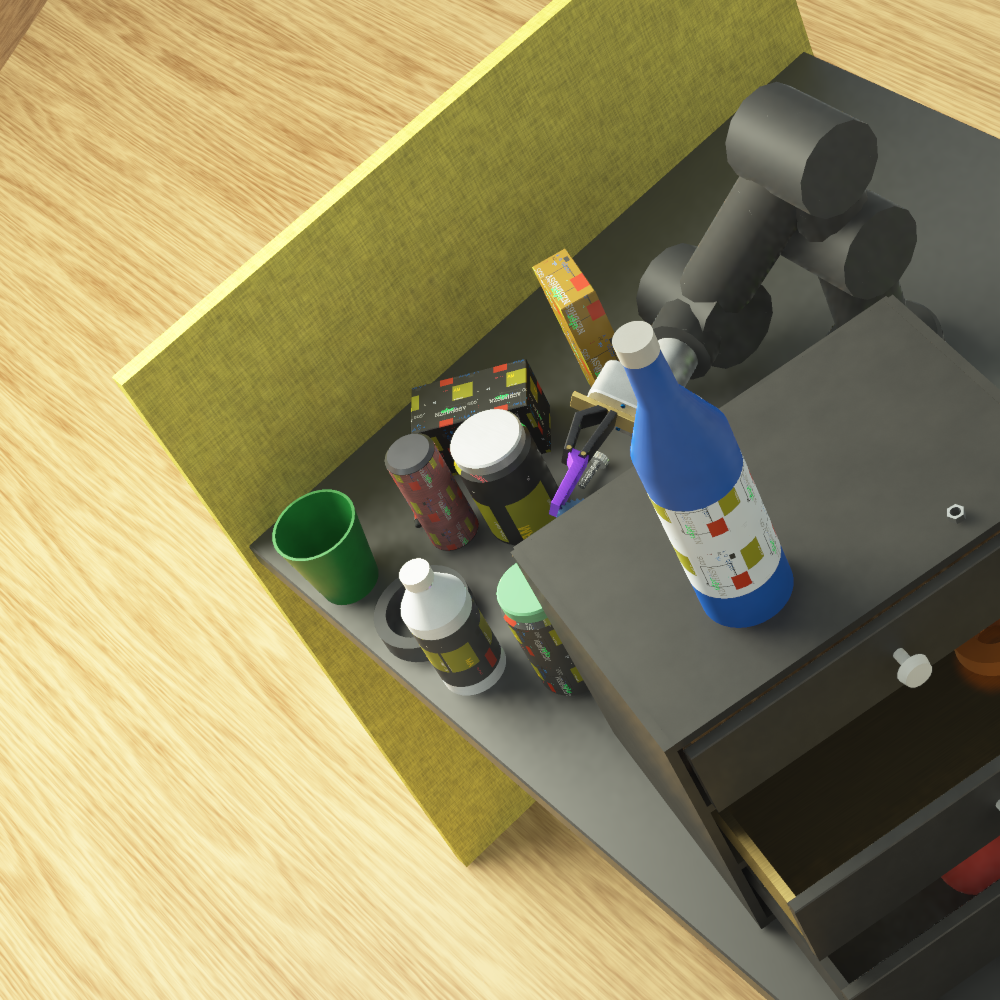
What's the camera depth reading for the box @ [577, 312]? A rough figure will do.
Somewhere near 2.2 metres.
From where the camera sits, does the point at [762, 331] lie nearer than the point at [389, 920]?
Yes.
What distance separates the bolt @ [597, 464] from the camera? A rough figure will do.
2.3 metres from the camera.
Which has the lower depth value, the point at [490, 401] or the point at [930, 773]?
Pretty sure it's the point at [930, 773].
